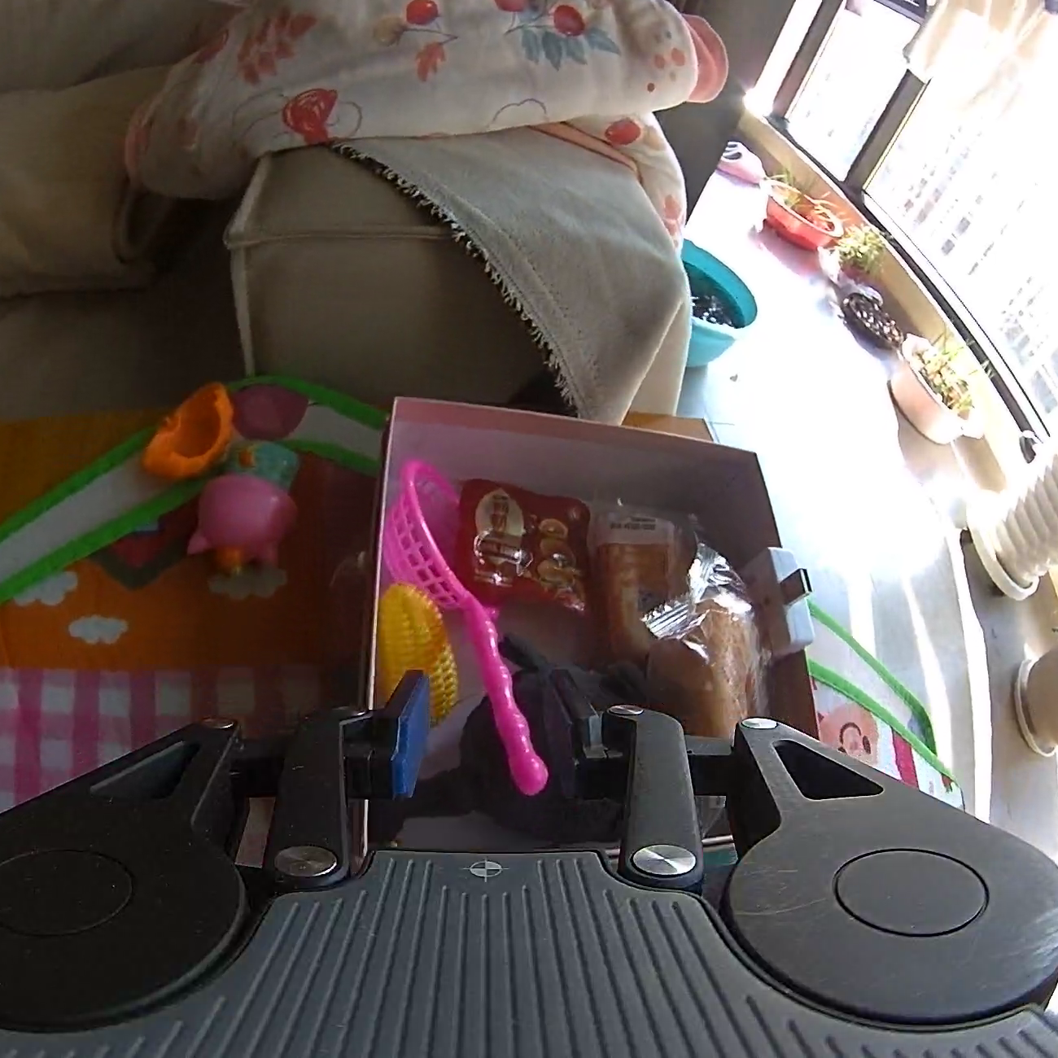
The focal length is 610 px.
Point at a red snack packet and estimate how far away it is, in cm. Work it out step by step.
Pixel: (523, 540)
Opposite edges: (455, 539), (588, 551)
Size in pixels = sqrt((588 - 455)^2 + (551 - 539)^2) = 134 px
Physical size: about 7.1 cm
Distance = focal length * physical size / size in pixels = 610 * 7.1 / 134 = 32.3 cm
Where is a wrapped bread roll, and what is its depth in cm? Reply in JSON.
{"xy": [677, 602], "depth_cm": 23.3}
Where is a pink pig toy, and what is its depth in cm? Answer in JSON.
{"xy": [237, 521], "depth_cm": 27.1}
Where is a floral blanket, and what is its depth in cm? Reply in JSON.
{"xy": [448, 64], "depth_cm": 26.2}
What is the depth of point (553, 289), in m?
0.293
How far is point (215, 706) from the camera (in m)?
0.255
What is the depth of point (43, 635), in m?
0.245
